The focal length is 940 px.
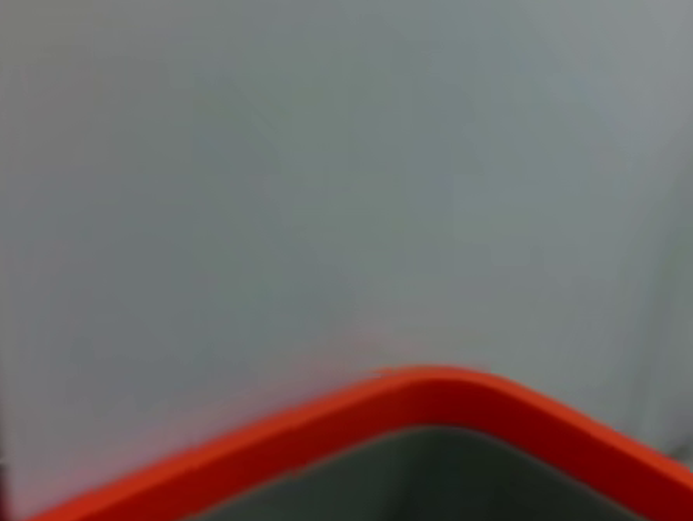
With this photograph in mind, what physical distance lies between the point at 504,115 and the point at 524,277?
95 mm

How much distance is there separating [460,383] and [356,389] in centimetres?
4.4

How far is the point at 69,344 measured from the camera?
0.29 m

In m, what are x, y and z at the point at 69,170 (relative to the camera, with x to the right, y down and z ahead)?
(-0.078, -0.025, 0.263)

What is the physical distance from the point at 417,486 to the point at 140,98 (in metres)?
0.21

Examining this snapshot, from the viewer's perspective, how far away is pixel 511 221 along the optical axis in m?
0.43

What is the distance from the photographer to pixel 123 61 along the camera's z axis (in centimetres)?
26.2

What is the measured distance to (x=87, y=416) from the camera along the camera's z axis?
30.2 cm

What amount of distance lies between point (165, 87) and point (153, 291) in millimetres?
67

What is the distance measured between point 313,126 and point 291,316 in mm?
74

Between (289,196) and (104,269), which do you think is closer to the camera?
(104,269)

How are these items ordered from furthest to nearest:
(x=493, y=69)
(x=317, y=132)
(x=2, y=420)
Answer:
(x=493, y=69)
(x=317, y=132)
(x=2, y=420)

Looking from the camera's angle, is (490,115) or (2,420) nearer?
(2,420)

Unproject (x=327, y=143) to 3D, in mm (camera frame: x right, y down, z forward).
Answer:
(-7, -41, 331)

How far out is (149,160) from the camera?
0.28 metres

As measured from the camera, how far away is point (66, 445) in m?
0.30

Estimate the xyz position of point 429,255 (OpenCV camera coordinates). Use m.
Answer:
(0.035, -0.002, 0.400)

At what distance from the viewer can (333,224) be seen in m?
0.35

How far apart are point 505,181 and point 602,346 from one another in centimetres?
16.7

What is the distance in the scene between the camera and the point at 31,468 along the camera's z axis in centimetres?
29.5

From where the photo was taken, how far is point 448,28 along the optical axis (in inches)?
13.80

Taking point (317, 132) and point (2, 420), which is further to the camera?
point (317, 132)

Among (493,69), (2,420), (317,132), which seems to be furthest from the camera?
(493,69)
